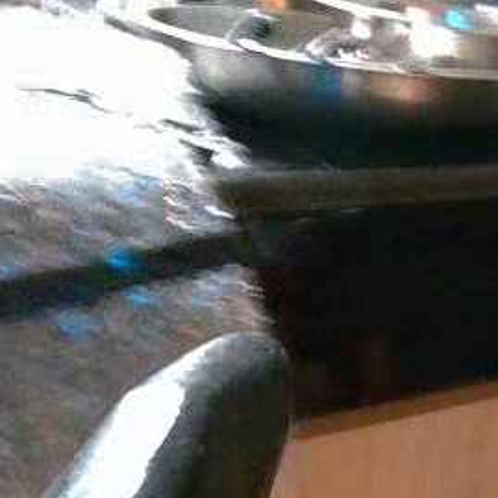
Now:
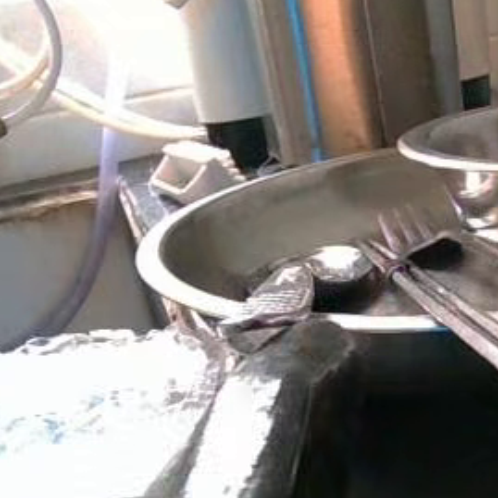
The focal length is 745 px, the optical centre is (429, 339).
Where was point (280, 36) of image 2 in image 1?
out of view
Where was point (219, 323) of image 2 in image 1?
[192, 48]
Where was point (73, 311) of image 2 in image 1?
out of view
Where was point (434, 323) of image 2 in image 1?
[320, 61]
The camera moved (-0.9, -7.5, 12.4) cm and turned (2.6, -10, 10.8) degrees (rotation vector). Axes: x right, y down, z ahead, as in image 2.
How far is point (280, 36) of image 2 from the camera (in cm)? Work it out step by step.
Same point in image 1: out of view, so can't triangulate
Depth ≈ 36.3 cm
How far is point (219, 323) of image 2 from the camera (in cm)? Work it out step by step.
Same point in image 1: (192, 48)
Lens distortion: small
With the camera's turn undone = (192, 48) rotated by (-2.6, 10, -10.8) degrees = (287, 132)
Parallax in y = 132 - 323 = -191 px
Pixels from centre = 132 - 339 = -207 px
Depth = (focal length * move down - pixels from centre * move ahead) / parallax = (745 * (-7.5) - (-207) * 12.4) / (-191) = (-5587.5 - (-2566.8)) / (-191) = -3020.7 / (-191) = 15.8 cm
